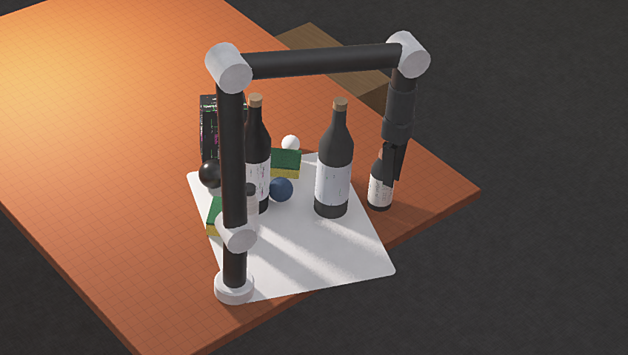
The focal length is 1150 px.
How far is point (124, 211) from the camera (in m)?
2.55
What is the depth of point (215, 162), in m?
2.59
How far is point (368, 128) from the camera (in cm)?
282.8
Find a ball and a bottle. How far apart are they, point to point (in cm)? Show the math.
Ball: at (281, 189), depth ~ 256.5 cm
Bottle: at (377, 190), depth ~ 256.1 cm
Offset in the image plane ~ 21.4 cm
Depth offset = 256.5 - 256.1 = 0.4 cm
Total distance = sqrt(offset in the image plane**2 + depth offset**2) = sqrt(21.4**2 + 0.4**2) = 21.4 cm
